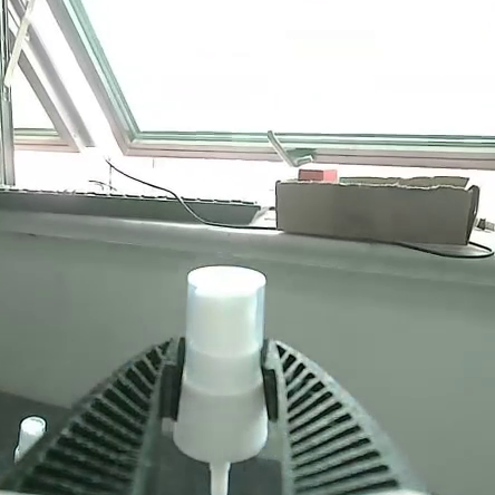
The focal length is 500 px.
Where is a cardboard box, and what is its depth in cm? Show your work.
Pixel: (421, 209)
Opposite edges: (277, 211), (476, 211)
Size in the image = 476 − 277 = 199 px
Physical size ≈ 17.8 cm
Distance = focal length × physical size / size in the image = 500 × 17.8 / 199 = 44.7 cm
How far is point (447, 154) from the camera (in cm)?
81.2
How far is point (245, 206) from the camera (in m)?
0.536
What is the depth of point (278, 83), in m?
0.881
